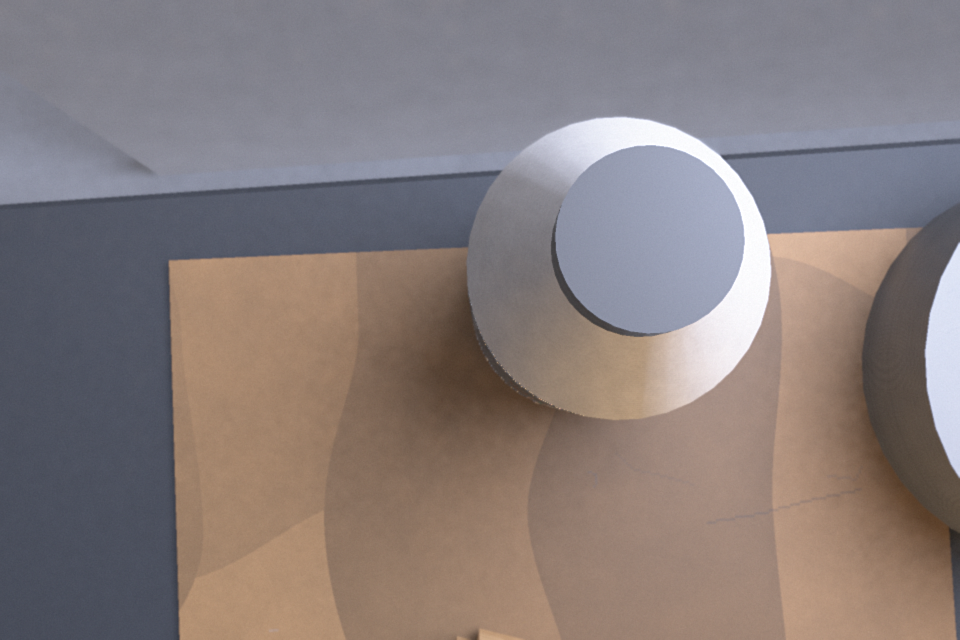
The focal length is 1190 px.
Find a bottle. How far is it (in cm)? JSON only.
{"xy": [617, 270], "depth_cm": 18.8}
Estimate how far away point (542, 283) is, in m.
0.210
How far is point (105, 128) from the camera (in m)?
1.029
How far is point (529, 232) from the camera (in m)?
0.214
